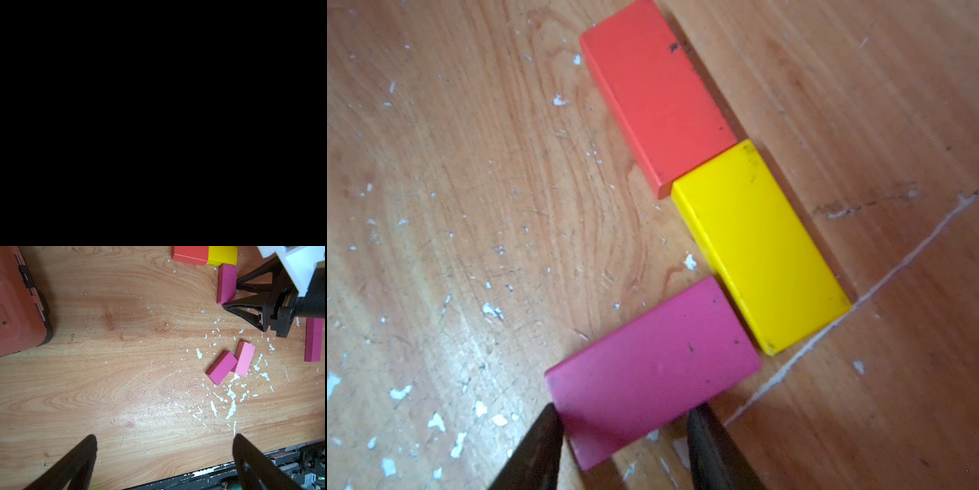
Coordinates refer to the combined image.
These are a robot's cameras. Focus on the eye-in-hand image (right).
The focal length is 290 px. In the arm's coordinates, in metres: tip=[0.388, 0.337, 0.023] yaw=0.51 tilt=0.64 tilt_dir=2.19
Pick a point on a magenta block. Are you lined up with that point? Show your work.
Magenta block: pixel (654, 368)
Spot straight below the gripper: (628, 420)
Error right in the image ~ 0.008 m
Error up in the image ~ 0.016 m
Image right, in the arm's axes = (cos(yaw), sin(yaw)) = (cos(0.51), sin(0.51)) = (0.873, 0.488)
Image up, in the arm's axes = (-sin(yaw), cos(yaw)) = (-0.488, 0.873)
Move = error right * image right + error up * image up = 0.008 * (0.873, 0.488) + 0.016 * (-0.488, 0.873) = (-0.001, 0.018) m
Target = tip + move = (0.388, 0.337) + (-0.001, 0.018) = (0.387, 0.355) m
Length of the move = sqrt((-0.001)**2 + 0.018**2) = 0.018 m
Lined up (within 0.02 m)? 0.018 < 0.02, so yes
